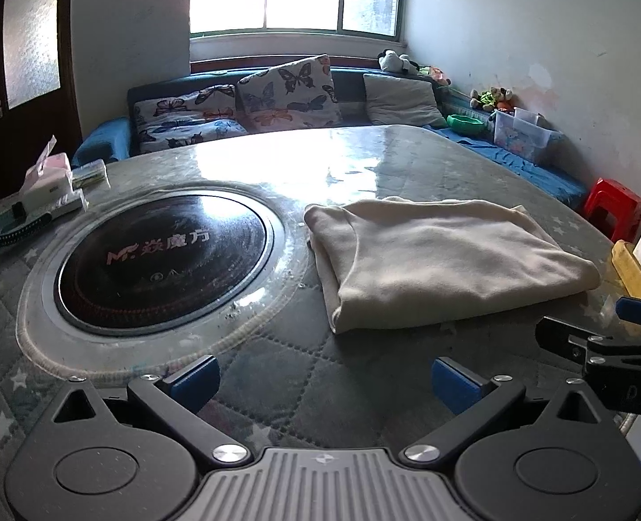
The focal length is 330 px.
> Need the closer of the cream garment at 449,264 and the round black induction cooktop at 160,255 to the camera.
Between the cream garment at 449,264 and the round black induction cooktop at 160,255, the lens is nearest to the cream garment.
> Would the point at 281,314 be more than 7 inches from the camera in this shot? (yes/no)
yes
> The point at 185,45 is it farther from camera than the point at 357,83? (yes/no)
no
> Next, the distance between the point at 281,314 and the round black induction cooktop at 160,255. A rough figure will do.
The round black induction cooktop at 160,255 lies at a distance from the point at 281,314 of about 6 inches.
